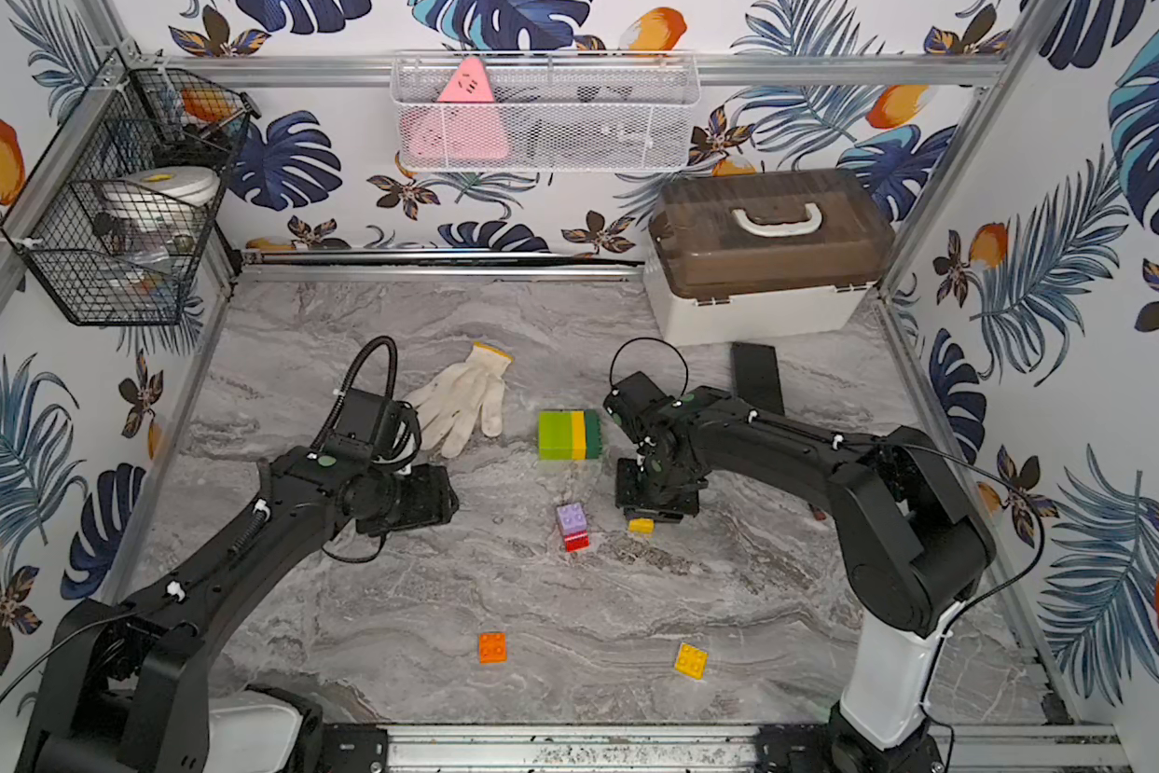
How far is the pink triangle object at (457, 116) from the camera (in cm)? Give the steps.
Real span ≈ 11.9 cm
Edge pixels: (457, 69), (457, 164)
Span in the image = 164 − 69 = 95 px
Focal length ≈ 700 px
Depth = focal length × real span / span in the image = 700 × 11.9 / 95 = 87.7 cm
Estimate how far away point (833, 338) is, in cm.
115.3
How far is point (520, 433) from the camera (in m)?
1.032
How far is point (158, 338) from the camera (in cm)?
107.6
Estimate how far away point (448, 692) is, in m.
0.816
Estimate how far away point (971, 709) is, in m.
0.799
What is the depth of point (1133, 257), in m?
0.766
